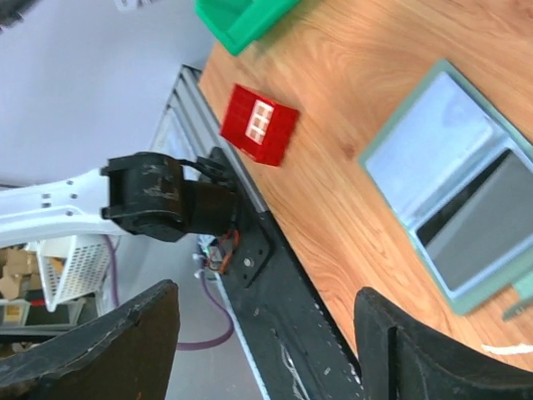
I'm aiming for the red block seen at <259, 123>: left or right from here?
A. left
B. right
A. left

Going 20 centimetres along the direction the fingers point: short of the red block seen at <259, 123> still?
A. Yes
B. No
A. Yes

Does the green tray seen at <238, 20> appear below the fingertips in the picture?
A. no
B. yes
A. no

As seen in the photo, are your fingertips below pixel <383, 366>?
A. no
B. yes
A. no

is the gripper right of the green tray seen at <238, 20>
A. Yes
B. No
A. Yes

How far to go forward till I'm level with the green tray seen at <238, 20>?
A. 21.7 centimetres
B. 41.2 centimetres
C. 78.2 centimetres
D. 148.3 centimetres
B. 41.2 centimetres

